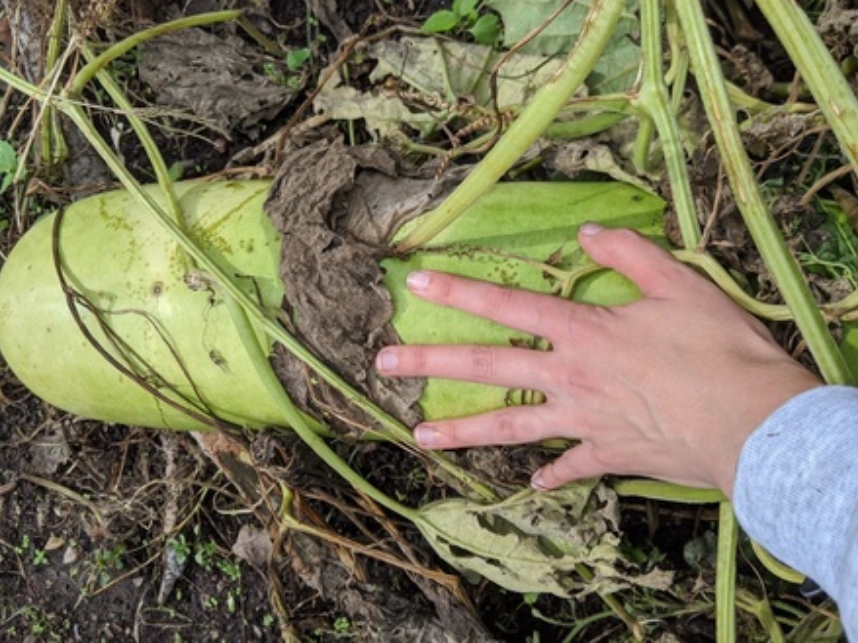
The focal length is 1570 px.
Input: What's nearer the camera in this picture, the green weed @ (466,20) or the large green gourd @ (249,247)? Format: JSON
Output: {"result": "large green gourd"}
